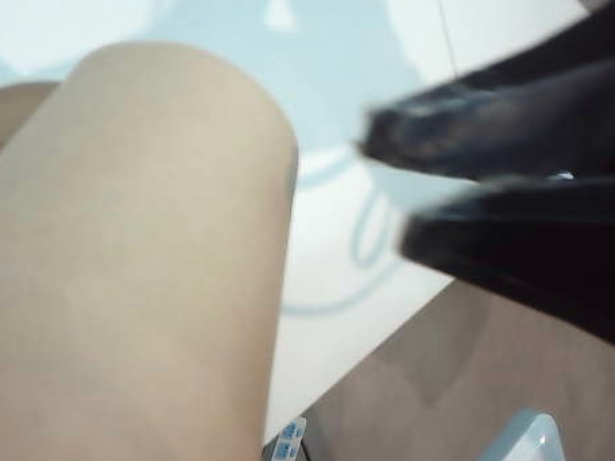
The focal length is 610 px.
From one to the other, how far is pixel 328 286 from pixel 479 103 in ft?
0.84

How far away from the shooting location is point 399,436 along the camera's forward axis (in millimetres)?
1629

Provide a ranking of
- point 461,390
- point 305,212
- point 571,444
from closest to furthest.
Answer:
1. point 305,212
2. point 461,390
3. point 571,444

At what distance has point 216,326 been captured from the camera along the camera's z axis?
0.09 meters

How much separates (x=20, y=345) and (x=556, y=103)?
103 mm

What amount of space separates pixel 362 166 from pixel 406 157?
0.26 metres

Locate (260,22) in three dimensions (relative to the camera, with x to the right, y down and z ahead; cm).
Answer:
(-2.4, -10.8, 32.2)

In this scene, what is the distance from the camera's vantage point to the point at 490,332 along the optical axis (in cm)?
190.7

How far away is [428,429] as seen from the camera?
1.71 metres

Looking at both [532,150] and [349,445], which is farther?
[349,445]

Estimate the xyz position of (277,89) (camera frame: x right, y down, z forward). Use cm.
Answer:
(-1.6, -7.5, 33.1)

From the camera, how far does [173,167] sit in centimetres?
9.9

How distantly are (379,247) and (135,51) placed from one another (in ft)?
0.94

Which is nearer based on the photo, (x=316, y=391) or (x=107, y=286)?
(x=107, y=286)

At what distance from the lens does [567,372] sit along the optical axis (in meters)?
2.24

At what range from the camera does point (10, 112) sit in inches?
6.01

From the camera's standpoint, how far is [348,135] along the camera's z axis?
367 mm

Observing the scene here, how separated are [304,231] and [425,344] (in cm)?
141.7

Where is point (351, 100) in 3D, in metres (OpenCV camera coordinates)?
(0.026, -0.077, 0.368)

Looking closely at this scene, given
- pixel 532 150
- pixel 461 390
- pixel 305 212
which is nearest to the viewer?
pixel 532 150

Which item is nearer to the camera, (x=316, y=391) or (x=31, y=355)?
(x=31, y=355)

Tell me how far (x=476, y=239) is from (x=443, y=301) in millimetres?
1684

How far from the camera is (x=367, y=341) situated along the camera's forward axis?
0.39 meters
